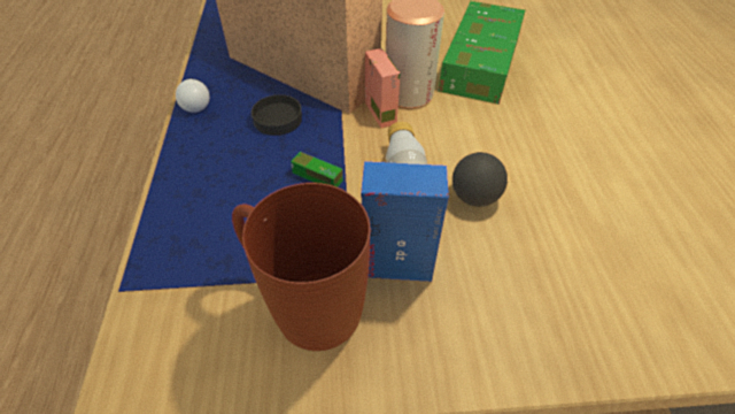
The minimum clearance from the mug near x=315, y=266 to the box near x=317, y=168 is 0.104 m.
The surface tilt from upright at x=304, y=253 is 5°.
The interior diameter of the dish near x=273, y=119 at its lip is 0.058 m.
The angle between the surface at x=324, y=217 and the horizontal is 88°.
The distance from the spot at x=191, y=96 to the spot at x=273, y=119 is 0.102 m.
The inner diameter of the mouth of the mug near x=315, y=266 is 0.087 m.
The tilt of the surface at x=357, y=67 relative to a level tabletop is 90°.
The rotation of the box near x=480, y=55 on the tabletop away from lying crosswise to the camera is 70°.
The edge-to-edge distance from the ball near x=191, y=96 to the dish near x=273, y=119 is 0.059 m.
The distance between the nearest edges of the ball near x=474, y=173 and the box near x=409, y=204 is 0.061 m.
